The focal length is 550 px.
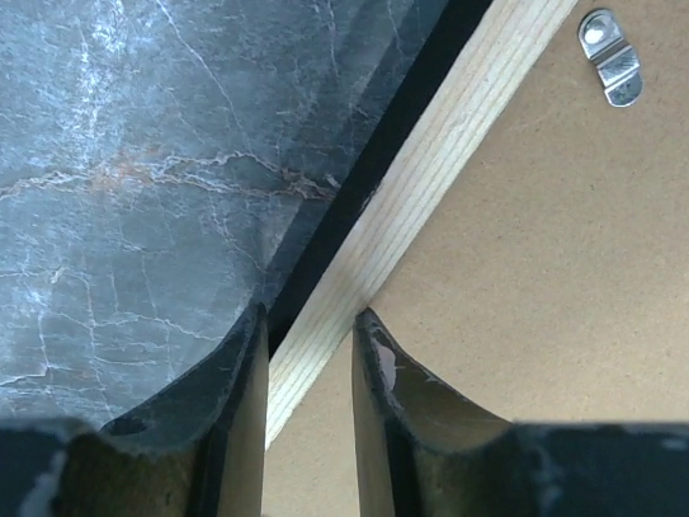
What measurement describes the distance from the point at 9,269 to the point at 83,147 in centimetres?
4.4

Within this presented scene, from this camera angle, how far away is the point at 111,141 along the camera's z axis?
126mm

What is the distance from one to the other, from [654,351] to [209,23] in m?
0.169

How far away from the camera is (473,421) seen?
0.077 metres

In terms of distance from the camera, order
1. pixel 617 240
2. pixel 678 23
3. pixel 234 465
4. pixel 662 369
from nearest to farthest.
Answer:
1. pixel 234 465
2. pixel 678 23
3. pixel 617 240
4. pixel 662 369

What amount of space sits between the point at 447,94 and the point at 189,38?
0.057 metres

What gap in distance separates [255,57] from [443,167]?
0.050 meters

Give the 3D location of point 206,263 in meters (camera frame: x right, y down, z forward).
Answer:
(-0.038, 0.001, 0.148)

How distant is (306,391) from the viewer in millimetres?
163

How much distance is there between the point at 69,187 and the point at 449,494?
0.389 ft

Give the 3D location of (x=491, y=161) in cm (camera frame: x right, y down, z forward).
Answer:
(3.7, -2.4, 13.9)

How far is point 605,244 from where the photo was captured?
0.158 m

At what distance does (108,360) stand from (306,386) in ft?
0.200

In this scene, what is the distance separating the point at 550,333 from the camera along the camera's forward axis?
175mm

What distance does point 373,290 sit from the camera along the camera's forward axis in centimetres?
14.9

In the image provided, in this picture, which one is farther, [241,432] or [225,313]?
[225,313]

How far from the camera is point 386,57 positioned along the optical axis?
0.122 metres

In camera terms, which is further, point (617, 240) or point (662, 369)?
point (662, 369)

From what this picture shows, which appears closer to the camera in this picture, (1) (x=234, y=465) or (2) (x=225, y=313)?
(1) (x=234, y=465)

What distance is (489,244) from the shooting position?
0.501 ft

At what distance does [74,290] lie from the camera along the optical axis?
14.8cm

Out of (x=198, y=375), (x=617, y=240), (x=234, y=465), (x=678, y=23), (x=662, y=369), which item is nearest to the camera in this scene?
(x=234, y=465)

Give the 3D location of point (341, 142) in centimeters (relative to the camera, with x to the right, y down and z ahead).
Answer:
(-0.1, -2.8, 13.3)
